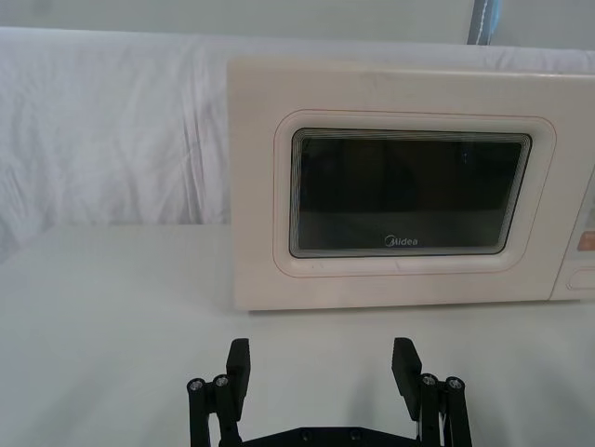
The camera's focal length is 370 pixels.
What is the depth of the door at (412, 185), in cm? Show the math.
Actual size ≈ 23.4 cm
Opposite edges: (411, 69), (415, 304)
Size in the image = √((415 - 411)² + (304 - 69)²) = 235 px
Distance from the camera = focal length · actual size / size in the image = 370 · 23.4 / 235 = 36.8 cm
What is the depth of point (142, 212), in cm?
68.0
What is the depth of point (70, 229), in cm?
59.5
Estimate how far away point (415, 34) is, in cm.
84.8
